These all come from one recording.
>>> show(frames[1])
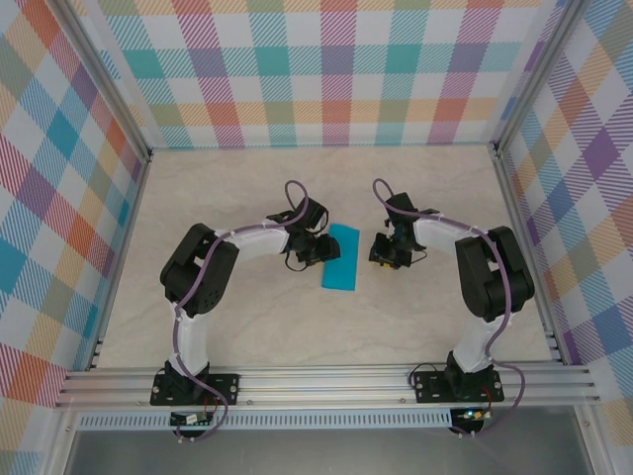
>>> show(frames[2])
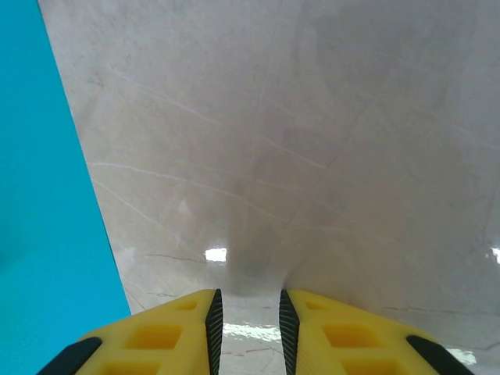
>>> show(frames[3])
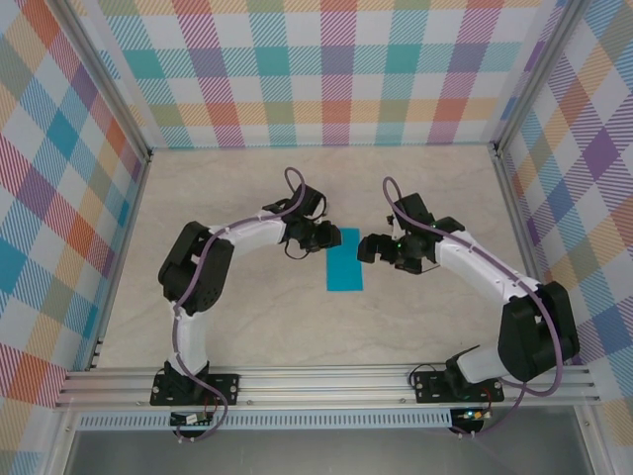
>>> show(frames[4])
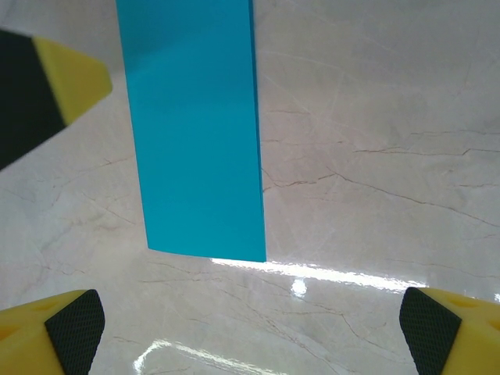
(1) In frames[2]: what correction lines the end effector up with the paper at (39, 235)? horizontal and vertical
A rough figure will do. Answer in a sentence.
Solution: Move the gripper 8 cm left and 0 cm up.
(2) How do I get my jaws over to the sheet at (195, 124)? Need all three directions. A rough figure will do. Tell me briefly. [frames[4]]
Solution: Should be 3 cm left, 2 cm up and 13 cm forward.
